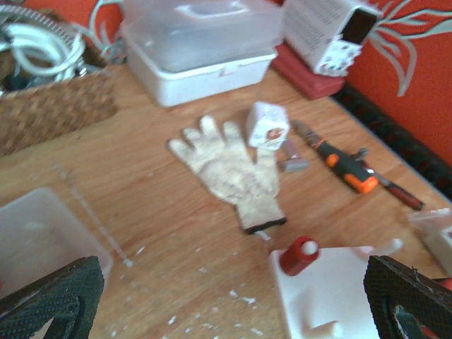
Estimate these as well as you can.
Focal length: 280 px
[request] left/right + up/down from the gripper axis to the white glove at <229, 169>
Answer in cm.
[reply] The in-plane displacement from the gripper axis to the white glove at <229, 169> amounts to 0.6 cm to the left and 10.7 cm down.
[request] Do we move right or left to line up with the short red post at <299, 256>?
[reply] Confirmed: right.
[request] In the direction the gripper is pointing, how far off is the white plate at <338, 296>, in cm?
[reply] Approx. 16.6 cm.
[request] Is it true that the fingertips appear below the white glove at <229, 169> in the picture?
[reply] Yes.
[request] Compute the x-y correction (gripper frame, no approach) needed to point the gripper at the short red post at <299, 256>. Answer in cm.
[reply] Move 7.2 cm to the right and 13.9 cm down.
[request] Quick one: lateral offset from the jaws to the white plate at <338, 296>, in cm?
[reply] Around 12.9 cm to the right.
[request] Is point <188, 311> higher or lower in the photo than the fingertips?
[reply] In the photo, point <188, 311> appears lower than the fingertips.
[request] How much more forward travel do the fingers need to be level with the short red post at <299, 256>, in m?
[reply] 0.160 m or so.
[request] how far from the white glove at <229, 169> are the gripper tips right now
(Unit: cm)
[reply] About 33.0 cm from the white glove at <229, 169>.
